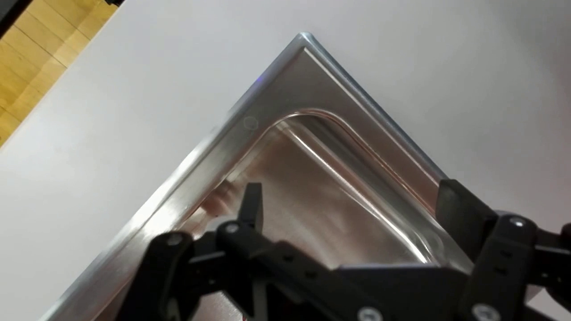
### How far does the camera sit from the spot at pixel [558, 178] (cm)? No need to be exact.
about 32 cm

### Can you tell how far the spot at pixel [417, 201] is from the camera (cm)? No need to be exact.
about 31 cm

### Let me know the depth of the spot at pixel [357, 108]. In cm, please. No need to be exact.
about 28 cm

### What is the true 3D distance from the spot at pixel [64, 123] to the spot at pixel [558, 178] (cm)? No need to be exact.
about 45 cm

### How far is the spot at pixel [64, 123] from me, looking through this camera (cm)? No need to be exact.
about 26 cm

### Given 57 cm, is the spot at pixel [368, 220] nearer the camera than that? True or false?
true

